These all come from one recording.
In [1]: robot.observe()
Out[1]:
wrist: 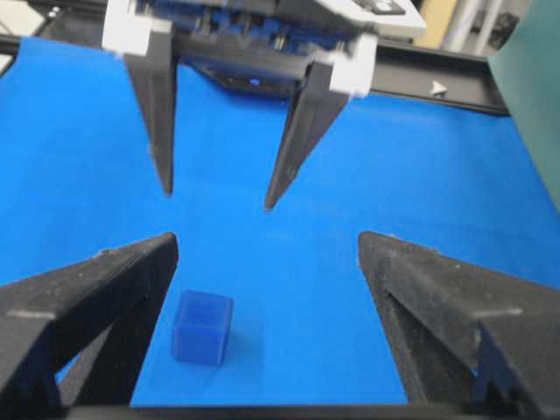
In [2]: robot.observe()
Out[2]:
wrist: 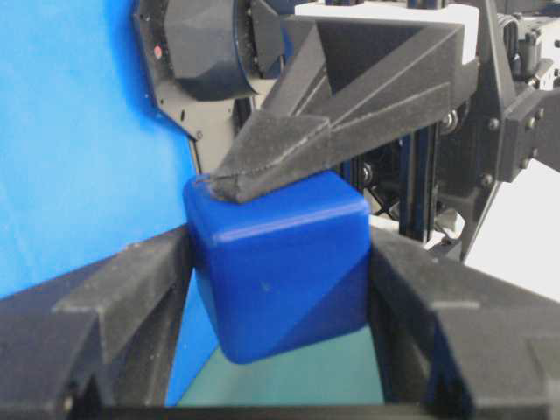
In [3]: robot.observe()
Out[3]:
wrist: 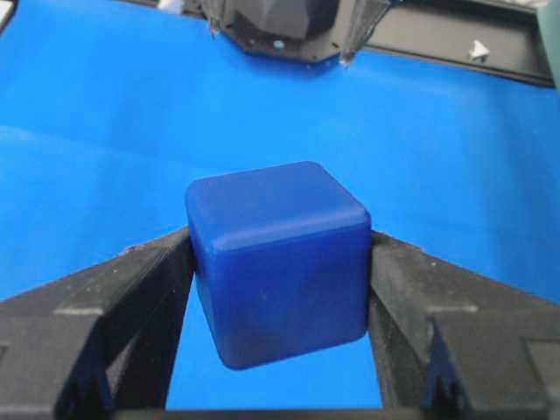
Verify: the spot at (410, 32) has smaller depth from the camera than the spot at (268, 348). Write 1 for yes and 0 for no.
0
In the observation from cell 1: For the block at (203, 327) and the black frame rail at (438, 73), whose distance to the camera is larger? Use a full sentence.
Checking the block at (203, 327) against the black frame rail at (438, 73), the farther from the camera turns out to be the black frame rail.
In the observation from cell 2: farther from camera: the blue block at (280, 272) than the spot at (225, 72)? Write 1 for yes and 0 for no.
0
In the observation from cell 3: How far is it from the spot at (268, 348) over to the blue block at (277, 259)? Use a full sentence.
The distance of the spot at (268, 348) from the blue block at (277, 259) is about 2.6 cm.
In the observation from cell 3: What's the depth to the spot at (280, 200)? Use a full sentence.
The distance from the camera to the spot at (280, 200) is 14.5 cm.
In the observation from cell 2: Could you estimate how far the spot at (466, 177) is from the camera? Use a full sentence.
The image puts the spot at (466, 177) at a depth of 23.0 cm.
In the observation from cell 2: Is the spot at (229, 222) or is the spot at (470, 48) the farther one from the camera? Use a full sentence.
As for the spot at (229, 222) and the spot at (470, 48), the farther away is the spot at (470, 48).
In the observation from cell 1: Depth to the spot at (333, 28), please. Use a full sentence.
Along the camera's viewing axis, the spot at (333, 28) is 24.4 cm out.
